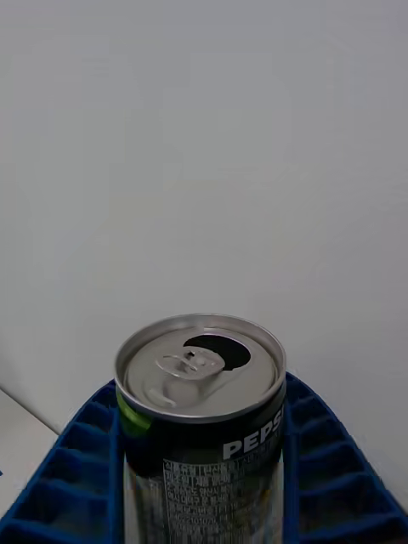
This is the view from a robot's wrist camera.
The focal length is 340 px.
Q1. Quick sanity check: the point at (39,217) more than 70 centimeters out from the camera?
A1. No

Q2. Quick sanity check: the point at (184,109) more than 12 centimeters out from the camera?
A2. Yes

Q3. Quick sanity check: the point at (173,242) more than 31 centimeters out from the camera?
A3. No

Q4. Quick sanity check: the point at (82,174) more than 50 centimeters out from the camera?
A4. No

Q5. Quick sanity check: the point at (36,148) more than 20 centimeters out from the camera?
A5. Yes

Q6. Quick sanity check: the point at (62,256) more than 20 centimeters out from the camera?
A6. Yes

